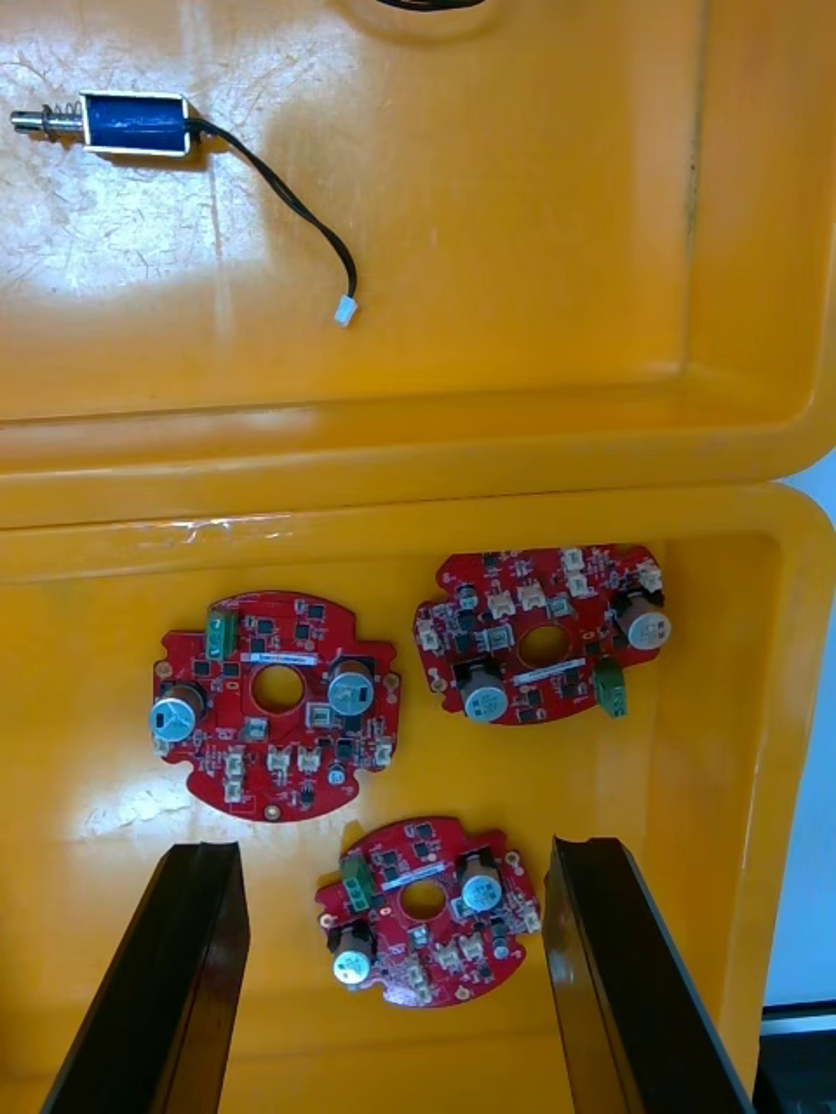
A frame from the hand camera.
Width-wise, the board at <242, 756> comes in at 3.5 inches.
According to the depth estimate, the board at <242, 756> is 10.1 inches from the camera.
